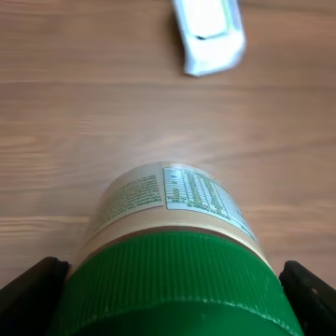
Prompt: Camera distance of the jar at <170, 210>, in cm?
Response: 9.3 cm

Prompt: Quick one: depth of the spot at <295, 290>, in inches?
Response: 3.3 in

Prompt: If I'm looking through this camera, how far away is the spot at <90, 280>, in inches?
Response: 3.0 in

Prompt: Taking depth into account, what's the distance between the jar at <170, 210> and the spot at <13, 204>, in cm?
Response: 42.4 cm

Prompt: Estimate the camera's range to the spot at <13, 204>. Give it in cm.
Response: 44.8 cm

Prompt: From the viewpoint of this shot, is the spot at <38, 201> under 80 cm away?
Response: yes

